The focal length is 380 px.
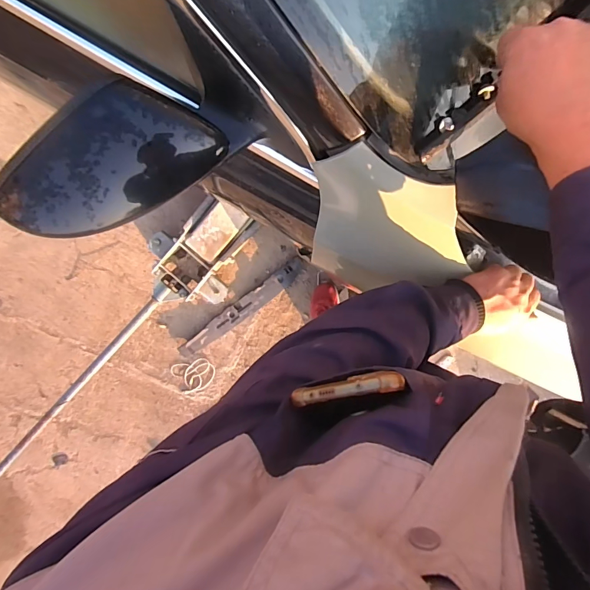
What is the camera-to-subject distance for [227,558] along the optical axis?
183 mm

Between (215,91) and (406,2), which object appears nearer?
(406,2)

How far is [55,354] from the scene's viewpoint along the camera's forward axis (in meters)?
1.61

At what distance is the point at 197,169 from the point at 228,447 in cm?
30.6

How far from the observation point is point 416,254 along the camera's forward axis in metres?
0.77

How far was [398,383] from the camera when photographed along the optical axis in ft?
0.78

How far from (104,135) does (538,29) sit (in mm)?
407

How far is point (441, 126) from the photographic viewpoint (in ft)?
1.47

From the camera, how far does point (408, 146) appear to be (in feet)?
1.50

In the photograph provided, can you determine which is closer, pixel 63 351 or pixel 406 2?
pixel 406 2

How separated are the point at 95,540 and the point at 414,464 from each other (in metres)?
0.17

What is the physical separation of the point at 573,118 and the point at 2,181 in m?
0.53

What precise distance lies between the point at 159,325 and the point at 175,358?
0.491ft

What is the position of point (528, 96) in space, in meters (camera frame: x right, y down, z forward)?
(0.201, -0.170, 0.325)

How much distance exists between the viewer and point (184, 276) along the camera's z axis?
1.45 metres

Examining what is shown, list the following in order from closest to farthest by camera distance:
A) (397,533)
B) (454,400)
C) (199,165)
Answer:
(397,533) → (454,400) → (199,165)

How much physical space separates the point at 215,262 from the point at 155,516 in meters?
1.18

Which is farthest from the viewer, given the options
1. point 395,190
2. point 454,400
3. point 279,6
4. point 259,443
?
point 395,190

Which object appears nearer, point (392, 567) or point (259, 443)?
point (392, 567)

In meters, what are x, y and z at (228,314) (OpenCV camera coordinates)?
(-0.266, 0.076, 1.522)

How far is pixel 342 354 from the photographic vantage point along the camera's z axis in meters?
0.36

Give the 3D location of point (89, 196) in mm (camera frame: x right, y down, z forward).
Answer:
(-213, -102, 395)

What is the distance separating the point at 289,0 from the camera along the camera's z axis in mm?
338
